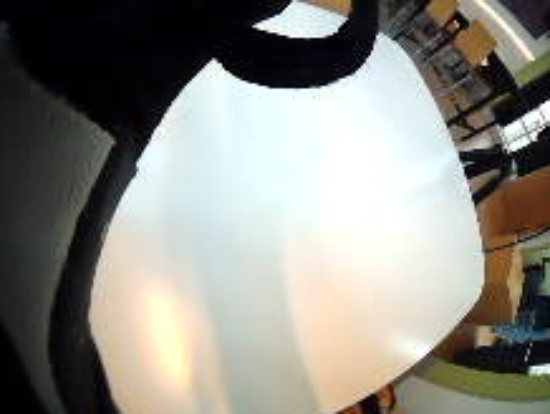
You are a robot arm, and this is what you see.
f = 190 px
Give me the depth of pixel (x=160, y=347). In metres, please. about 0.130 metres
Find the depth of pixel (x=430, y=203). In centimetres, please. about 23.1 centimetres
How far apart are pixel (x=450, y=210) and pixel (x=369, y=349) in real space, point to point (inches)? about 10.4 inches
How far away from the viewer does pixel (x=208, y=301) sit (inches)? about 5.9 inches
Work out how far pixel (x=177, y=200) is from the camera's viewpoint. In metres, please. about 0.157 metres
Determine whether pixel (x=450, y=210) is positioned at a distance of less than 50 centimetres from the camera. yes
